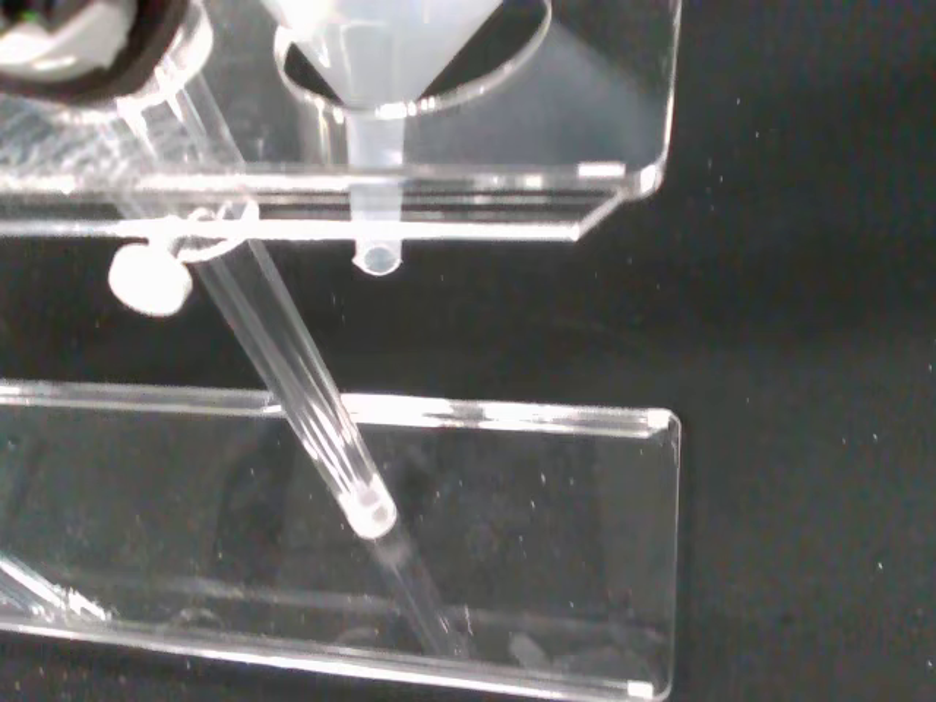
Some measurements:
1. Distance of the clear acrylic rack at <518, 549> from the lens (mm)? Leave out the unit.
287
